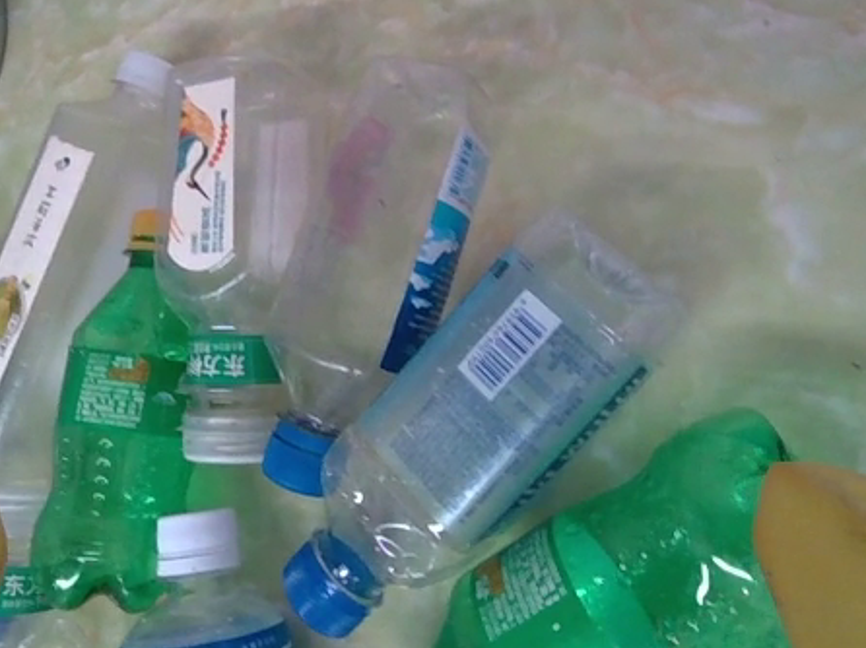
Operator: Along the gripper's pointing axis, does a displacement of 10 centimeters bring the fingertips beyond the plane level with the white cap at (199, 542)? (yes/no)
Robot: No.
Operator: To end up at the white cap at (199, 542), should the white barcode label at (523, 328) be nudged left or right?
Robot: Left.
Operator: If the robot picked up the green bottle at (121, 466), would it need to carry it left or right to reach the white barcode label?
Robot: Right.
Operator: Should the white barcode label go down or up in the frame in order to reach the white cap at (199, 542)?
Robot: Down.
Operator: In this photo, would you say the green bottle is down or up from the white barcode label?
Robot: Down.
